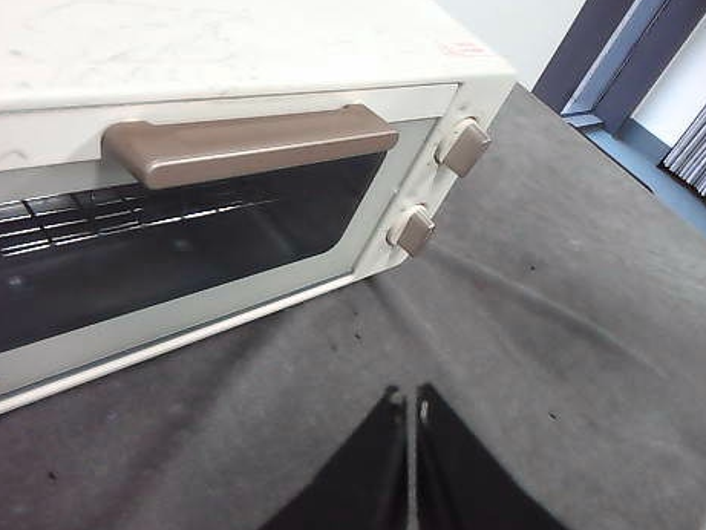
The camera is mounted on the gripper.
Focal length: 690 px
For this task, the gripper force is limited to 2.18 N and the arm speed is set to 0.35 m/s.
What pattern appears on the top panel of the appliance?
The top panel has a marble-like pattern of faint veins on a white background.
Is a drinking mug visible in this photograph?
No, there is no drinking mug in view.
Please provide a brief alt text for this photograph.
Toaster oven beside a robot gripper
I need to know which of the spot at column 88, row 426 and the oven at column 189, row 147 is farther from the camera. Use a full sentence.
From the camera's viewpoint, the farther of the spot at column 88, row 426 and the oven at column 189, row 147 is the spot at column 88, row 426.
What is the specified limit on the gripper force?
The gripper force is limited to 2.18 N.
